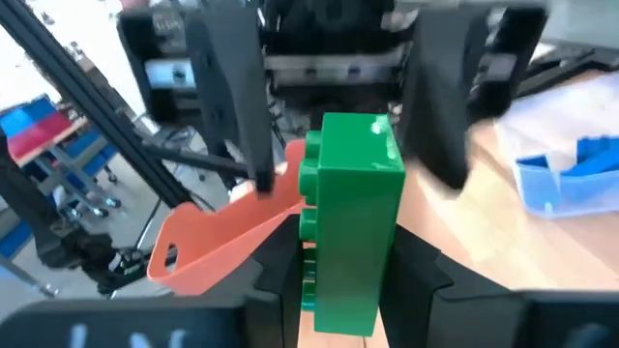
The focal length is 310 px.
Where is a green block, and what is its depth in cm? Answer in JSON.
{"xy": [353, 173], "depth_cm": 7.1}
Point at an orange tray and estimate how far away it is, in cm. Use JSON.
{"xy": [218, 237], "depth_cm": 54.2}
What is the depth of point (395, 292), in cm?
7.7
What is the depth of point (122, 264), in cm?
65.5
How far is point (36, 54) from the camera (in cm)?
41.9
